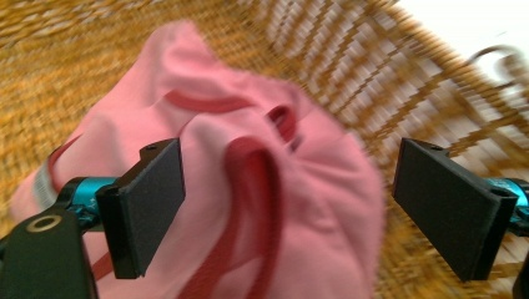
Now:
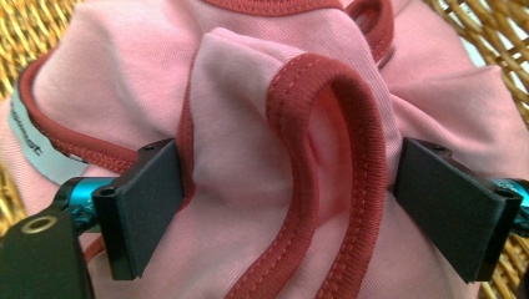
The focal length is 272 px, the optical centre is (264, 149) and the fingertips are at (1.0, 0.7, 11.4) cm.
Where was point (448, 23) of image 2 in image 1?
[334, 121]
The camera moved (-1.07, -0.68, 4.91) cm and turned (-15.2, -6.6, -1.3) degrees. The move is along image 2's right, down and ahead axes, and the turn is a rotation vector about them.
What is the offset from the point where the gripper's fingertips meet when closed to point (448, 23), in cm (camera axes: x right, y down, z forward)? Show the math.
In image 1: (334, 121)
Lens distortion: small
With the camera's turn undone = (334, 121) rotated by (15.2, 6.6, 1.3) degrees = (376, 44)
Shift in x = 376 - 448 = -72 px
Pixels from centre = 376 - 264 = 112 px
Depth = (focal length * move right - pixels from centre * move ahead) / shift = (272 * (-1.07) - 112 * 4.91) / (-72) = (-291.04 - 549.92) / (-72) = -840.96 / (-72) = 11.7 cm
Right of the camera = (x - centre x) * depth / focal length = (448 - 264) * 11.7 / 272 = 7.9 cm
Down from the camera = (y - centre y) * depth / focal length = (23 - 149) * 11.7 / 272 = -5.4 cm
From the fingertips = (right, down, depth) - fingertips = (7.9, -5.4, 11.7) - (1.0, 0.7, 11.4) = (6.9, -6.1, 0.3) cm
If I closed now, would that point be between the fingertips? no
